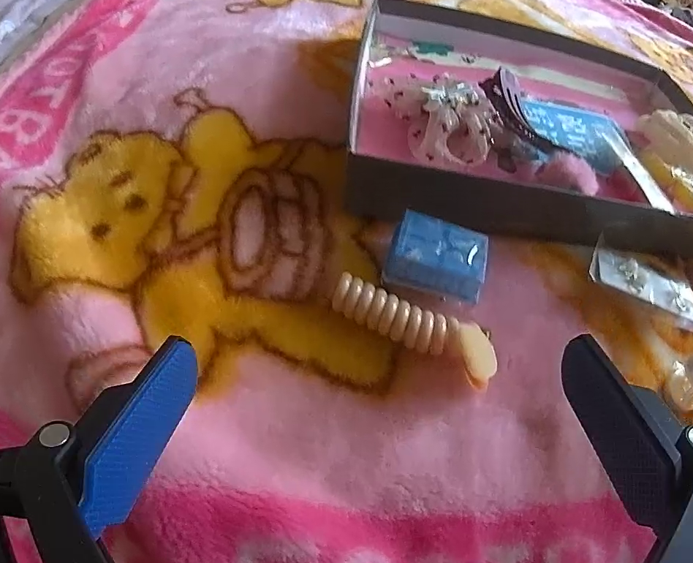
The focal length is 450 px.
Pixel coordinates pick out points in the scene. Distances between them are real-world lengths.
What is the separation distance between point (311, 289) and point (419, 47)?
26.4cm

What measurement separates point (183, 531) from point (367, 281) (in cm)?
13.5

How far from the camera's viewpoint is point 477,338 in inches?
7.04

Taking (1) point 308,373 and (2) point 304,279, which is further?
(2) point 304,279

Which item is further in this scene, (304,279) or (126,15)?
(126,15)

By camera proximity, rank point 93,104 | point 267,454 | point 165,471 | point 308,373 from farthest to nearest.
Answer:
point 93,104
point 308,373
point 267,454
point 165,471

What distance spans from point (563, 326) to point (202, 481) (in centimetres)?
17.3

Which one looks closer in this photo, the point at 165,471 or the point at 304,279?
the point at 165,471

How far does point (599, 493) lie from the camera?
161 mm

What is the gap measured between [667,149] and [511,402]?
0.842 feet

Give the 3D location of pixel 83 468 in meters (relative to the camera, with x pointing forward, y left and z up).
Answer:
(0.065, 0.046, -0.034)

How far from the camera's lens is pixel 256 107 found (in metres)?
0.28

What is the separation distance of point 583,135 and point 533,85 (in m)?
0.07

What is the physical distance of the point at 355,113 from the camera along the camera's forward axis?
9.00 inches

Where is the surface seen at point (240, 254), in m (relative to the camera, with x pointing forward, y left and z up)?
(0.208, 0.050, 0.012)

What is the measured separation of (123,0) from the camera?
383mm

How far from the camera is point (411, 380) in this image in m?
0.19

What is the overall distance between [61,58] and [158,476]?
35.6 cm

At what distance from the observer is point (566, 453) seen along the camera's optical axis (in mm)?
171

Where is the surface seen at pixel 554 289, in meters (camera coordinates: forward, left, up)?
(0.214, -0.106, -0.006)

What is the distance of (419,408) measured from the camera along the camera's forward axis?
0.18 meters

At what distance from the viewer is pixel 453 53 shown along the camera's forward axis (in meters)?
0.35

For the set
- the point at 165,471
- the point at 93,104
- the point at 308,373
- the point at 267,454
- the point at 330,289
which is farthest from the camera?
the point at 93,104
